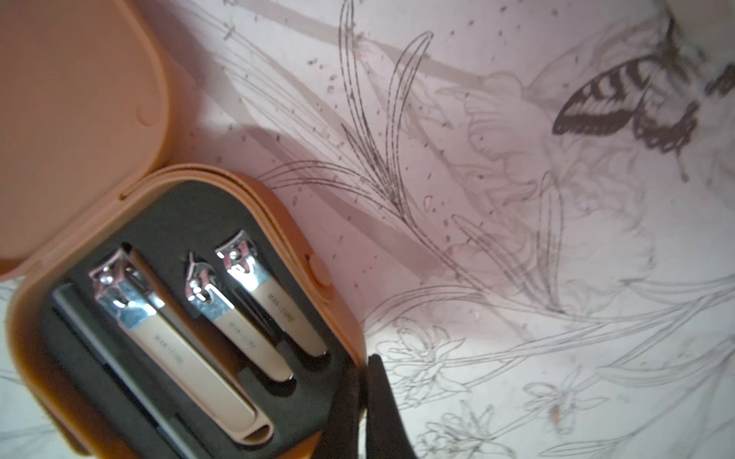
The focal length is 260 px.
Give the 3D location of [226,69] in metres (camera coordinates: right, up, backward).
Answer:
(-0.049, 0.052, -0.093)

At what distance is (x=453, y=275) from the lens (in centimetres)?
11.4

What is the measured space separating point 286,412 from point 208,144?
99 mm

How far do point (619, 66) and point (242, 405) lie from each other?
18.7 cm

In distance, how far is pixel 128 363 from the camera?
0.093 meters

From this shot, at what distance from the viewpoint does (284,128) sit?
0.098 meters

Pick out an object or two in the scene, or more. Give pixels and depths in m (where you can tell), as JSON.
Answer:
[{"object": "open tan case", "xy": [28, 358]}, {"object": "clippers", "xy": [179, 350], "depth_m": 0.089}]

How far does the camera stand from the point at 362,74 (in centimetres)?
9.6

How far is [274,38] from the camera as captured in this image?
9.2 cm

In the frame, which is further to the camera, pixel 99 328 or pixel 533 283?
pixel 533 283

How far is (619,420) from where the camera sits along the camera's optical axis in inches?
5.38

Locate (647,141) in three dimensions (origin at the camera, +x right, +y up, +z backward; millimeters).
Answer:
(119, 32, -107)

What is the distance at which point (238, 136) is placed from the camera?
98 mm

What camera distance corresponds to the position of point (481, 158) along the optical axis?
0.343 feet

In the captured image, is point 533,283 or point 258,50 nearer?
point 258,50

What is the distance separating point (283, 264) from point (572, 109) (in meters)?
0.125

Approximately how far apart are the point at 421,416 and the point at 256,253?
4.41 inches
